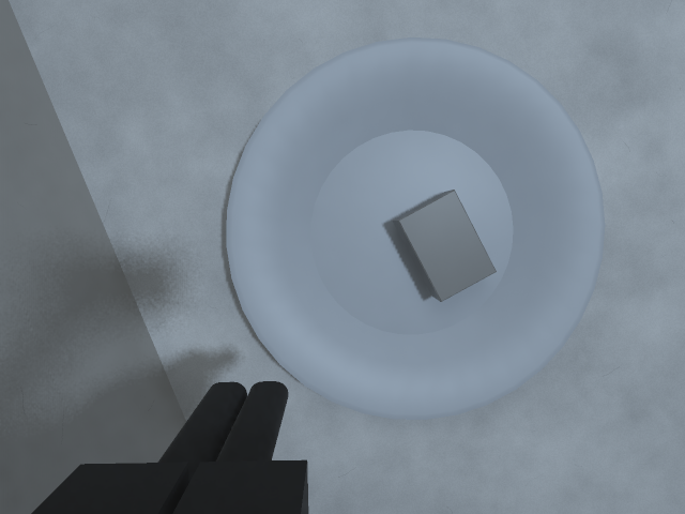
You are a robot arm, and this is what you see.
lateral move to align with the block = Right by 0.09 meters
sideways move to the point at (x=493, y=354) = Right by 0.12 meters
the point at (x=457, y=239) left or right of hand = Right
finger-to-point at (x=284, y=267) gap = 0.10 meters
